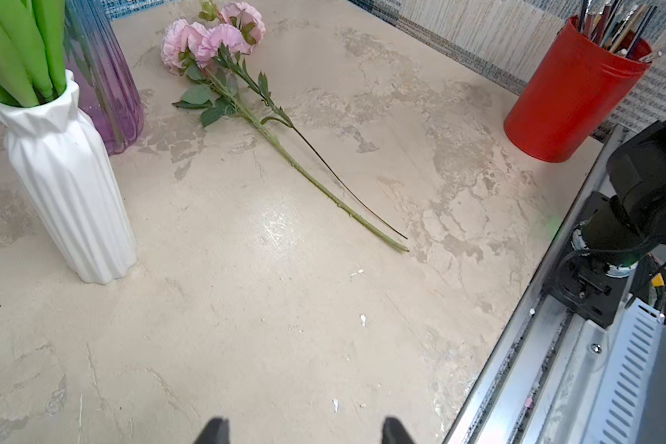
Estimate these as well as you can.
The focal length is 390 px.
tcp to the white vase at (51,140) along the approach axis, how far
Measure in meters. 0.180 m
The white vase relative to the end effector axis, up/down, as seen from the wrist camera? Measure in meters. Up by 0.017 m
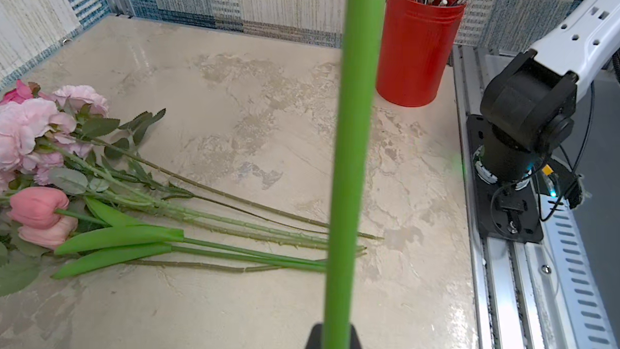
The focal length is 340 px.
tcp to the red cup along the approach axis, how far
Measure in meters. 0.418 m
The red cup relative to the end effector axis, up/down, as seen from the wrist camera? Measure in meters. Up by 0.019 m
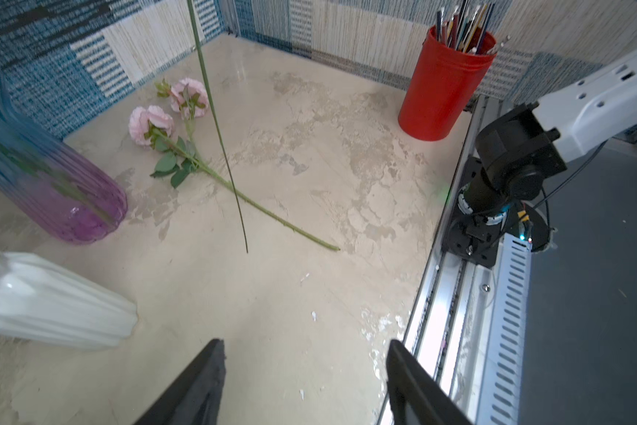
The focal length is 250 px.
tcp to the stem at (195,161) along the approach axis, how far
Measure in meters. 0.377 m
